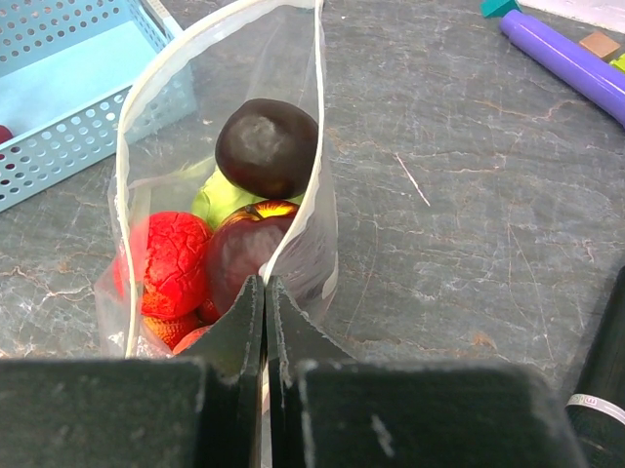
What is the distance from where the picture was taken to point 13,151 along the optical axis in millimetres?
352

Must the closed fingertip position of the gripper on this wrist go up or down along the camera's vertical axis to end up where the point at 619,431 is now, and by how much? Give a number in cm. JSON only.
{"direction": "down", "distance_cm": 11.8}

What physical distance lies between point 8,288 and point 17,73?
280 mm

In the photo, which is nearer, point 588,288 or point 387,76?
point 588,288

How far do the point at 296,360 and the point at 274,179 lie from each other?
173 millimetres

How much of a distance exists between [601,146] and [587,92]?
2.41 inches

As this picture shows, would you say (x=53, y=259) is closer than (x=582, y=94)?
Yes

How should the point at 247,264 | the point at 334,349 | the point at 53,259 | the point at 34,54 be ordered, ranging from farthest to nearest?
the point at 34,54
the point at 53,259
the point at 247,264
the point at 334,349

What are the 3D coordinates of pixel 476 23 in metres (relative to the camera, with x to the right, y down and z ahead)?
(0.201, -0.261, 0.544)

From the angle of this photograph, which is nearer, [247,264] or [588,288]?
[247,264]

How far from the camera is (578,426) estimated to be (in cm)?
31.3

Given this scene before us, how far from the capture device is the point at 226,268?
22.4 cm

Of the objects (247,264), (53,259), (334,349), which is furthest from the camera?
(53,259)

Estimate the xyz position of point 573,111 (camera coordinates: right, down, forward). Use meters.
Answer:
(0.281, -0.133, 0.485)

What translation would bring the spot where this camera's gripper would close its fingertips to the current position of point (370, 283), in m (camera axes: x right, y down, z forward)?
(0.068, 0.027, 0.241)

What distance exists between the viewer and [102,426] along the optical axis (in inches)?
1.15

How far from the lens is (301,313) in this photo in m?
0.11

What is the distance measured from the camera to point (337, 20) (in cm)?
54.0

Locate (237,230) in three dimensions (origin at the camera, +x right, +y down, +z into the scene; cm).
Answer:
(-4.1, -0.2, 22.8)

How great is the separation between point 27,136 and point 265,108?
25.0cm

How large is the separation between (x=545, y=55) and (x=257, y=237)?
44.3 centimetres

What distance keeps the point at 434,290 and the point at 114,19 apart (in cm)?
49.4

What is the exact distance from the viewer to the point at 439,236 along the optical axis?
0.41 metres

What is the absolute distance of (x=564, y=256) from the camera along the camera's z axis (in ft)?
1.34

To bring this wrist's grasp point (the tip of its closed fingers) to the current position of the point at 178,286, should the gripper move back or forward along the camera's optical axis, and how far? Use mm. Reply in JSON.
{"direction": "forward", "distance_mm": 103}

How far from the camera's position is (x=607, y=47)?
1.604 feet

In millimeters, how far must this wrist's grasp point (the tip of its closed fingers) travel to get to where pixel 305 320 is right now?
49
